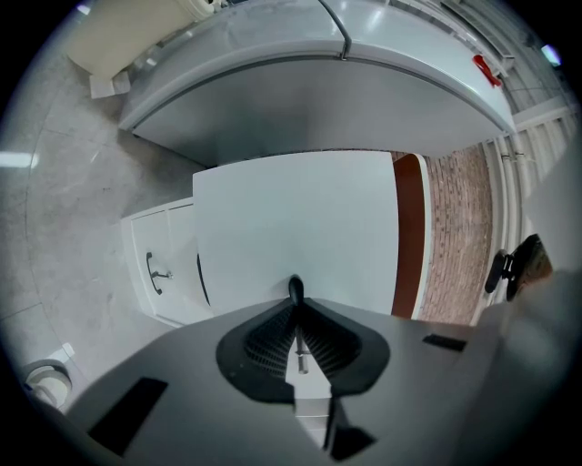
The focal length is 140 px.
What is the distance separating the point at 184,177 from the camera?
558 mm

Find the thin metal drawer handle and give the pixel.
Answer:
[297,339]

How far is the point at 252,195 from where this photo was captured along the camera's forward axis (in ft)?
0.361

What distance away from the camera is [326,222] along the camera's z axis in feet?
0.346

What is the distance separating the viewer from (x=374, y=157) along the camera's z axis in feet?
0.315

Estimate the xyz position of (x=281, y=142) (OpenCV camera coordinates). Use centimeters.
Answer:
(-5.0, -40.7, 56.7)

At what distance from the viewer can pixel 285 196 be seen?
0.352 ft

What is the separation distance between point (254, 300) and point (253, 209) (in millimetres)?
84

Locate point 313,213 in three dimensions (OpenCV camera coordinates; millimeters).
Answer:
(16, -14, 106)

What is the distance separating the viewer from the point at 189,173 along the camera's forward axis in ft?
1.931

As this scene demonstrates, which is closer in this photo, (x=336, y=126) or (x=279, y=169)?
(x=279, y=169)

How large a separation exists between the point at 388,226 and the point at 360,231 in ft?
0.084

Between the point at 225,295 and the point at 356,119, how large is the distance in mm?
615

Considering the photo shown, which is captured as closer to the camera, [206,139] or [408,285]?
[408,285]

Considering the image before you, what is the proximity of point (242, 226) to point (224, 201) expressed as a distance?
28 mm

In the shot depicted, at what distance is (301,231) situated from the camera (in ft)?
0.355

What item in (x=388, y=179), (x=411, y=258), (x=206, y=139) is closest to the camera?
(x=388, y=179)

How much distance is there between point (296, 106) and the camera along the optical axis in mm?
333
